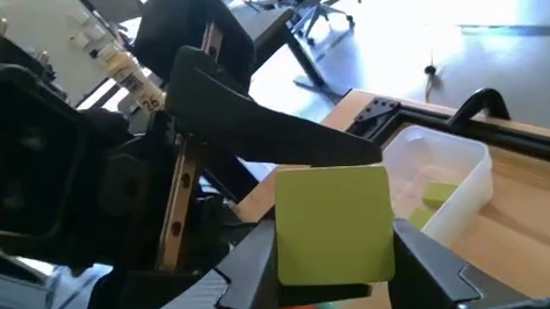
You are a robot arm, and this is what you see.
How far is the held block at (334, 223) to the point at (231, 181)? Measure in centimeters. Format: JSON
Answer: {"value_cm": 88.0}
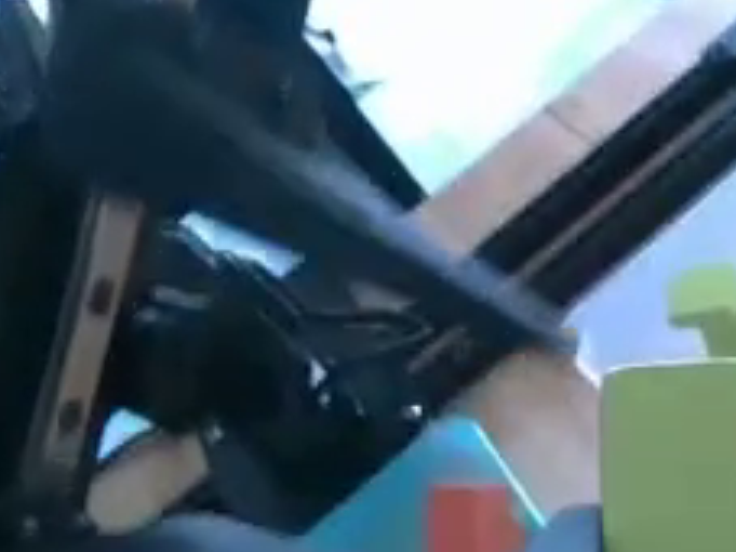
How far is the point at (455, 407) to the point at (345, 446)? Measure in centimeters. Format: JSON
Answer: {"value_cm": 6.4}
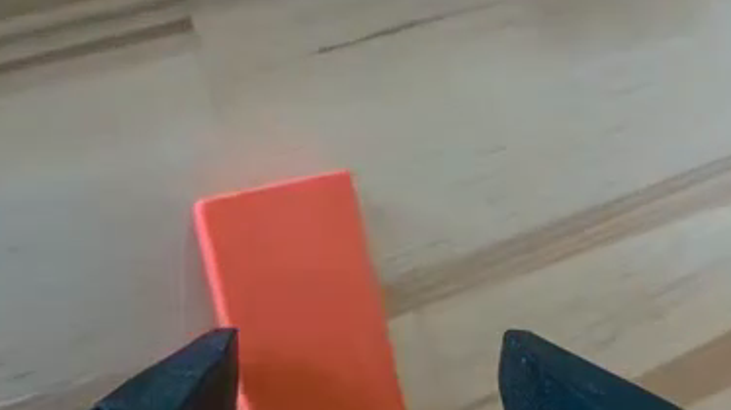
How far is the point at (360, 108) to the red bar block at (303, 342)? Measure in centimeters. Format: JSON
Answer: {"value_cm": 5.3}
